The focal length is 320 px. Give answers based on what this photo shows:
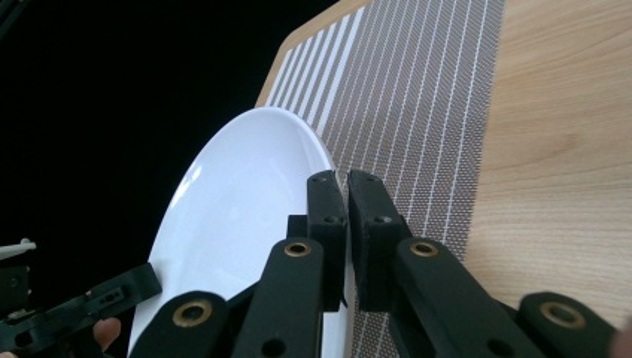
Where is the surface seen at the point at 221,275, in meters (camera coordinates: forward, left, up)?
(0.206, 0.059, -0.061)

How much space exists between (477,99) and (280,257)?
0.587 ft

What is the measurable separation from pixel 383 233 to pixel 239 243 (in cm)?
14.7

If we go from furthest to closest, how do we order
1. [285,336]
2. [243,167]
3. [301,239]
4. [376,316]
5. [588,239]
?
[243,167] > [376,316] > [588,239] > [301,239] > [285,336]

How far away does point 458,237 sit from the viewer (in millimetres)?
169

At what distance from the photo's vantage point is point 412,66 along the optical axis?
0.837 feet

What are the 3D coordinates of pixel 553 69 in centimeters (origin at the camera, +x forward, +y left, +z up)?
(17.1, -12.7, 5.9)

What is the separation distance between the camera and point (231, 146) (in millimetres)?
215

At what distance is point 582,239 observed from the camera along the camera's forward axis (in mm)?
132

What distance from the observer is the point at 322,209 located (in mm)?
84

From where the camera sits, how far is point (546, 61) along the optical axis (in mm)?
175

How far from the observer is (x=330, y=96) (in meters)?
0.326

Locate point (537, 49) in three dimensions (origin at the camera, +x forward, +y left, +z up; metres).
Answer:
(0.182, -0.127, 0.074)

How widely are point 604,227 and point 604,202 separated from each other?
1.1 cm

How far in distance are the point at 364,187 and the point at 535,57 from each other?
157 mm

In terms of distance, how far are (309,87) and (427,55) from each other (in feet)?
0.499

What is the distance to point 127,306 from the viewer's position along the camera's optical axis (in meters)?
0.215

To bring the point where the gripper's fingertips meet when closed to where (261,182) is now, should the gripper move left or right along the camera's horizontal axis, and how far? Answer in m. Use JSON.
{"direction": "left", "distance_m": 0.042}

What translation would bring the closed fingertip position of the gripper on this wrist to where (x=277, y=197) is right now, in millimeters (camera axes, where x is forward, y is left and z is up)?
(74, 30, -2)

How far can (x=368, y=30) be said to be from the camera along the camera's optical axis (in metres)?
0.327

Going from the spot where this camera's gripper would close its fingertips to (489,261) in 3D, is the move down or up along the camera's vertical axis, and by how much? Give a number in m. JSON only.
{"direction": "down", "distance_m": 0.031}

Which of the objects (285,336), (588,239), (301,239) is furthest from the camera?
(588,239)

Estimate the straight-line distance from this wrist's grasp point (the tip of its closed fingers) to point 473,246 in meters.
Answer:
0.090

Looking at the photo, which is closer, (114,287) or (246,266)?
(246,266)

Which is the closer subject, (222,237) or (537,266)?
(537,266)

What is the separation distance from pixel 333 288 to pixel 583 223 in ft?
0.394

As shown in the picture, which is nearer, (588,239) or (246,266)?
(588,239)
